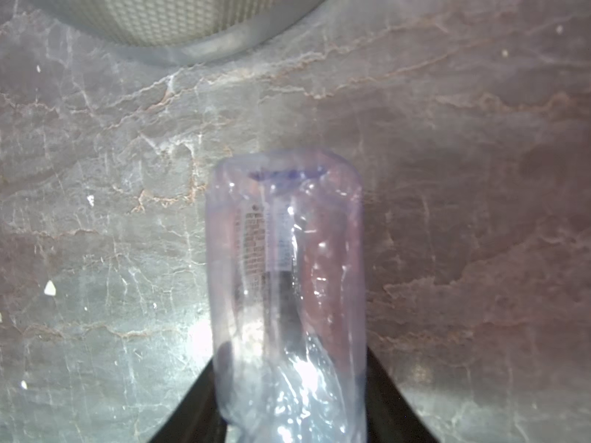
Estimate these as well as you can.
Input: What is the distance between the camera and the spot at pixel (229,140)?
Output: Approximately 4.7 inches
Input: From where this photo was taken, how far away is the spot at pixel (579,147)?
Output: Approximately 3.7 inches
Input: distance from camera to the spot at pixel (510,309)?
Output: Approximately 4.0 inches
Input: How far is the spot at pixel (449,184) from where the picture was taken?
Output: Approximately 4.0 inches
